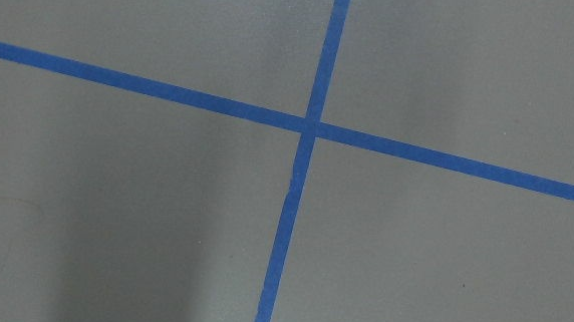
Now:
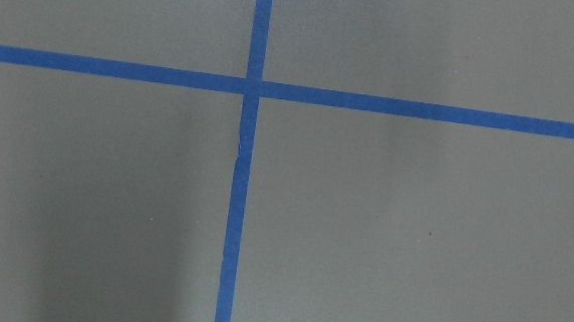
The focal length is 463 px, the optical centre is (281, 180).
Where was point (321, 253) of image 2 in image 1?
[357, 292]
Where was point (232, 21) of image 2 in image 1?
[298, 63]
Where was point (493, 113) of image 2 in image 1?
[535, 176]
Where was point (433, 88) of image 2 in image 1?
[480, 146]
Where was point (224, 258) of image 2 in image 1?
[264, 287]
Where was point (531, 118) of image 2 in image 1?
[571, 185]
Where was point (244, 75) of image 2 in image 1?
[303, 115]
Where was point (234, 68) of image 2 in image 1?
[294, 107]
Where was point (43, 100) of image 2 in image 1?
[111, 118]
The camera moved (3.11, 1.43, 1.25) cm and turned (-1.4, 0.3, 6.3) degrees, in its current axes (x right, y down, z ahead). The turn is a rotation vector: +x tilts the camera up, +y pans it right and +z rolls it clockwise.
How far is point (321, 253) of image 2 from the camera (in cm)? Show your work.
In image 1: (357, 292)
Lens distortion: small
Without the rotation = (357, 292) rotated by (1.4, -0.3, -6.3) degrees = (365, 271)
Shift in x = 365 - 321 = 44 px
Pixels from centre = 365 - 281 = 84 px
Depth = (focal length * move right - pixels from centre * move ahead) / shift = (463 * 3.11 - 84 * 1.25) / 44 = (1439.93 - 105) / 44 = 1334.93 / 44 = 30.3 cm
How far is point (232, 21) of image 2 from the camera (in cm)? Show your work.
In image 1: (298, 63)
Lens distortion: small
Without the rotation = (298, 63) rotated by (1.4, -0.3, -6.3) degrees = (282, 50)
Shift in x = 282 - 232 = 50 px
Pixels from centre = 282 - 281 = 1 px
Depth = (focal length * move right - pixels from centre * move ahead) / shift = (463 * 3.11 - 1 * 1.25) / 50 = (1439.93 - 1.25) / 50 = 1438.68 / 50 = 28.8 cm
